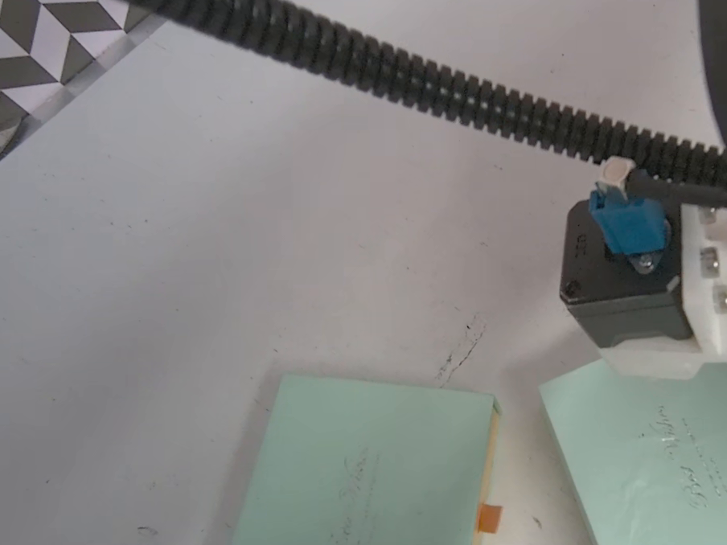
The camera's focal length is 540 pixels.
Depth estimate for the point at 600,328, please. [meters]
0.129 m.

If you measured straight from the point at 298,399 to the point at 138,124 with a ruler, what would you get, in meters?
0.216 m.

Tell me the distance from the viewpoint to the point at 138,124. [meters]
0.374 m.

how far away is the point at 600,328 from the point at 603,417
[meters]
0.087 m.

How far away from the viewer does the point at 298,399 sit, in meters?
0.237 m.

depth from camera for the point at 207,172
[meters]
0.347 m.

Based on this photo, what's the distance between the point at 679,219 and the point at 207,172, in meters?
0.285 m.

